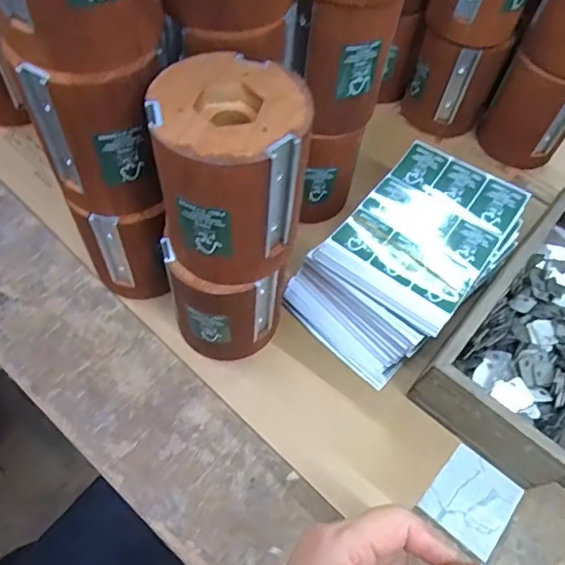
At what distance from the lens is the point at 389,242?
0.38m

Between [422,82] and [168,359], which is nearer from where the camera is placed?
[168,359]

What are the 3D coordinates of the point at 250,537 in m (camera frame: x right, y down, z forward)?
(-0.021, 0.166, 0.334)

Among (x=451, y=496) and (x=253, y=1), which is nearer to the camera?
(x=253, y=1)

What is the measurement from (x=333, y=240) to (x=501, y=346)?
0.14 metres

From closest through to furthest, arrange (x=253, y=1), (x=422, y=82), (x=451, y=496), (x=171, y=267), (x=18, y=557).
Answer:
(x=253, y=1) → (x=171, y=267) → (x=451, y=496) → (x=18, y=557) → (x=422, y=82)

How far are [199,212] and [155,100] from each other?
57 mm

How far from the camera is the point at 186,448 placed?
1.191 feet

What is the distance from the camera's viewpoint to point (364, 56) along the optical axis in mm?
333

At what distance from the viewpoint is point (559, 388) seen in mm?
356

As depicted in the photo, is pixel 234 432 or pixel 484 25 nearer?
pixel 234 432

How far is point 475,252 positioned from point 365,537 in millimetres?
229

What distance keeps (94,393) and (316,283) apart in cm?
18.4

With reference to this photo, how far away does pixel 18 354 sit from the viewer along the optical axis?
1.279ft

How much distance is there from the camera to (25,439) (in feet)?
3.17

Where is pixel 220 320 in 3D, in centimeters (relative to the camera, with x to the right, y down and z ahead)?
(-4.0, 2.5, 33.1)

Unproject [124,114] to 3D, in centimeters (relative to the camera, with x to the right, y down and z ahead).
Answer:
(-8.3, -8.8, 26.9)

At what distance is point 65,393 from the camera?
37.3 cm

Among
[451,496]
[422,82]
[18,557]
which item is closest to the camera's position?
[451,496]

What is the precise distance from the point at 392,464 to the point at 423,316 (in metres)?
0.14

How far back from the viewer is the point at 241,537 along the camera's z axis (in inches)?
13.16

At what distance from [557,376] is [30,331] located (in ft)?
1.29

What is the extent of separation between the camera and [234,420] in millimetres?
374
